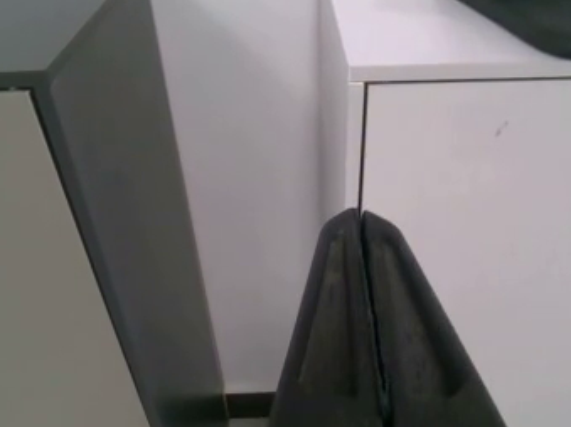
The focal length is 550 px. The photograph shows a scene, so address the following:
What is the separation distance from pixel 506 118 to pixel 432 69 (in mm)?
56

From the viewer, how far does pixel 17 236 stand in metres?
0.357

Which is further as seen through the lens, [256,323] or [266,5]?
[256,323]

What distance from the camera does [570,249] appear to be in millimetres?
379

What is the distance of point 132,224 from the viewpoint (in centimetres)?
43.9

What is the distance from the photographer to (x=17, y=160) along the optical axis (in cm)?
32.8

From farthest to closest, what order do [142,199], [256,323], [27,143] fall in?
[256,323] → [142,199] → [27,143]

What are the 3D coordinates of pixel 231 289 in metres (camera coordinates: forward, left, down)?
(0.709, 0.069, 0.099)

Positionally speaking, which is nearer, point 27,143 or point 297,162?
point 27,143

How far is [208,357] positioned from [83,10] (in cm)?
46.3

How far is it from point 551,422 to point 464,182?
30.0cm

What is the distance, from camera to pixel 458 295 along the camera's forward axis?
15.77 inches

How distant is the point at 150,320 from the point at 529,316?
30.9 cm

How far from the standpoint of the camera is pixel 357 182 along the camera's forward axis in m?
0.358

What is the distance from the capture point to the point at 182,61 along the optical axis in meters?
0.548

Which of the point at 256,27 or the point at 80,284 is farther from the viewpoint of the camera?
the point at 256,27

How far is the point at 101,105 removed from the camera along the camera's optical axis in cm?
38.8

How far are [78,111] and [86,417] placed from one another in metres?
0.266

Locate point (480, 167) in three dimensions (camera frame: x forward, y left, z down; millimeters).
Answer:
(344, -123, -29)

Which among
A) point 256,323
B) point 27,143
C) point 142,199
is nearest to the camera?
point 27,143

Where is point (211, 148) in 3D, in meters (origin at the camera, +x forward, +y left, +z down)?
(0.599, 0.078, -0.068)

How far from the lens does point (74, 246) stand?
0.365 meters

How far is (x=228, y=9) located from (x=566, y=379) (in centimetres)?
44.9
